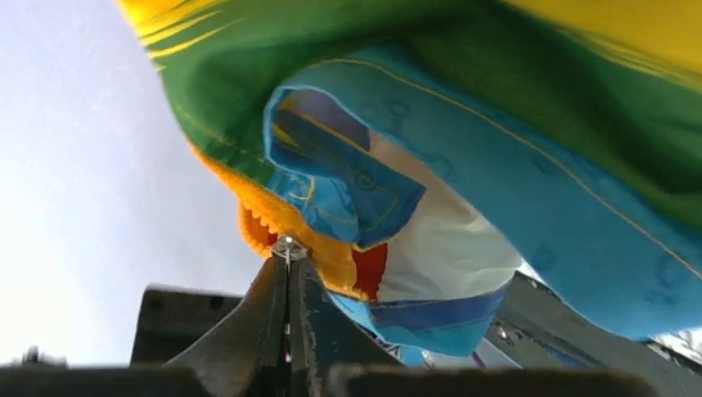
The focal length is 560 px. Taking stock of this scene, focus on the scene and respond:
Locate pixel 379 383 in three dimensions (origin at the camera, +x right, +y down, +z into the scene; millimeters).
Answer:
(2, 11, 34)

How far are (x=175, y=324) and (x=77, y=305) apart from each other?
0.555 metres

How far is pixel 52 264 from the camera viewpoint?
2.332ft

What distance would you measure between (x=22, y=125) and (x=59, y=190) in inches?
3.74

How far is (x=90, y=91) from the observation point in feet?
2.257

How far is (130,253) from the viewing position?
74.3 cm

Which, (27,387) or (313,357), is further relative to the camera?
(313,357)

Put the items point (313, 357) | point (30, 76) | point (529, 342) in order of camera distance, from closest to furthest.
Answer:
point (313, 357), point (529, 342), point (30, 76)

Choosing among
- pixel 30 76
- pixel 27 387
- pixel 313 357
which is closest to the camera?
pixel 27 387

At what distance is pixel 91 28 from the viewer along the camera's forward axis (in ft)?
2.215

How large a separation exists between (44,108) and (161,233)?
222 millimetres

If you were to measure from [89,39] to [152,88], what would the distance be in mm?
97

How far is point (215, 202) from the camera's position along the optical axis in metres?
0.768

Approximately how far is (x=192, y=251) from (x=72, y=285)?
0.553ft

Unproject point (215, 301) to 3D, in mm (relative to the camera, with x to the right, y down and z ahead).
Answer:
(-69, 52, 276)

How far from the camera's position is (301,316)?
0.328ft

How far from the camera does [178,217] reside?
0.755 meters

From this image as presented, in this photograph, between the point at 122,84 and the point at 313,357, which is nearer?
the point at 313,357

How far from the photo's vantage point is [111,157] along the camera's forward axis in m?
0.711

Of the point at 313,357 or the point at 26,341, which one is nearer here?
the point at 313,357

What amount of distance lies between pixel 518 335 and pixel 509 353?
0.217ft

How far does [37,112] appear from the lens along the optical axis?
672mm

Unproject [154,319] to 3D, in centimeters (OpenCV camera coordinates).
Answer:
(-9.8, 6.1, 26.9)
